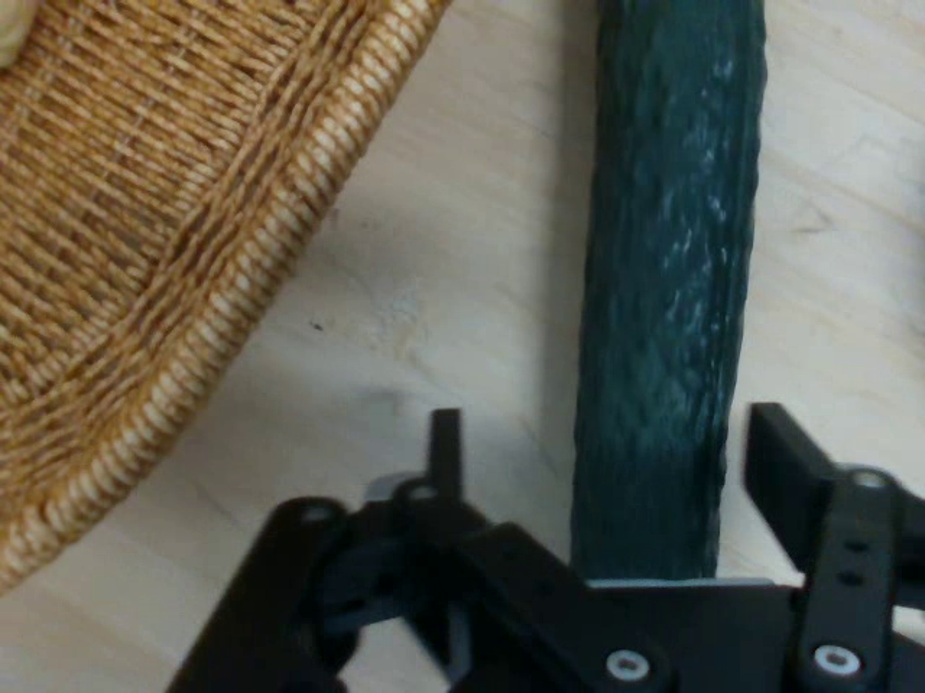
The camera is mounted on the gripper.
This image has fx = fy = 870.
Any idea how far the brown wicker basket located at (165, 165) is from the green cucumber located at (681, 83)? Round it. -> My estimate is 13cm.
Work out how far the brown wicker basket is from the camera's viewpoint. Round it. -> Maybe 23cm.
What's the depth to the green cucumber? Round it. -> It's about 20cm away.
